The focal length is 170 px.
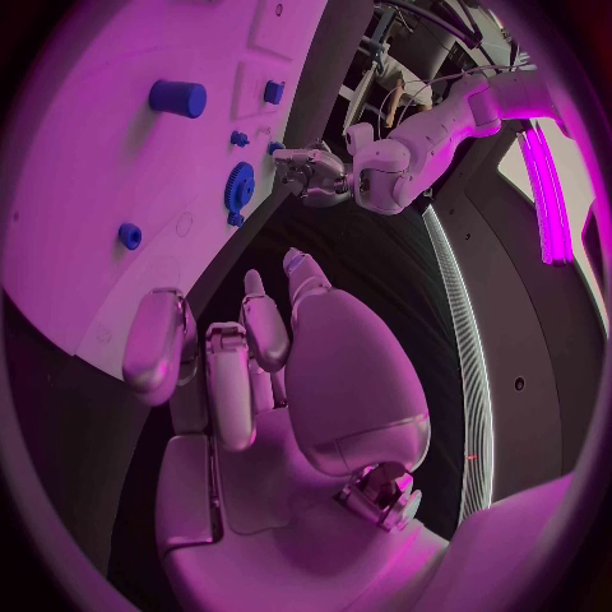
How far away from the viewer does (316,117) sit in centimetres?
38.0

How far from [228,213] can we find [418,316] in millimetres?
1226

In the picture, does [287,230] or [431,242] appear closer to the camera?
[287,230]

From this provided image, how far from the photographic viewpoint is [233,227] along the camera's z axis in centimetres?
27.0

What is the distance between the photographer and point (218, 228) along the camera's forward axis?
225 millimetres

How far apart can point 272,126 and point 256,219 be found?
18.0 cm

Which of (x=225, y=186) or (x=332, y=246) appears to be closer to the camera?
(x=225, y=186)

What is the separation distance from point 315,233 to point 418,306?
0.846m

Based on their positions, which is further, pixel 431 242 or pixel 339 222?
pixel 431 242

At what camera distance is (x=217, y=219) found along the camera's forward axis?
210 millimetres

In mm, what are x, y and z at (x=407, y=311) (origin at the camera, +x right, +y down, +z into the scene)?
(692, 30, 995)

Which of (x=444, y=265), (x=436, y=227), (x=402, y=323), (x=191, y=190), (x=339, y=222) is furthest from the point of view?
(x=436, y=227)

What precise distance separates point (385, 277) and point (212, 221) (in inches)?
43.68

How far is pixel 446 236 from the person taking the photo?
166.6 centimetres

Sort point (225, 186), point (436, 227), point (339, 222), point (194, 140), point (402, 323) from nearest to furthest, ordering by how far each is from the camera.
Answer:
point (194, 140), point (225, 186), point (402, 323), point (339, 222), point (436, 227)

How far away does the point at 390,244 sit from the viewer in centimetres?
129.9

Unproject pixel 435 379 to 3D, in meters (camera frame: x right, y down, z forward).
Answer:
(0.830, 0.364, 0.833)

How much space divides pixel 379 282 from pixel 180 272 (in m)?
1.061

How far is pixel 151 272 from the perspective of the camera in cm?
12.6

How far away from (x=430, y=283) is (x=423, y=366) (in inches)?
30.67

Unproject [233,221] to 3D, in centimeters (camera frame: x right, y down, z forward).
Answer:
(-10.3, -10.4, 23.7)

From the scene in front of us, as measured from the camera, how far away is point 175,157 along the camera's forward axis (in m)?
0.091

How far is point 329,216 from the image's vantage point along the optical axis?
1.155 meters
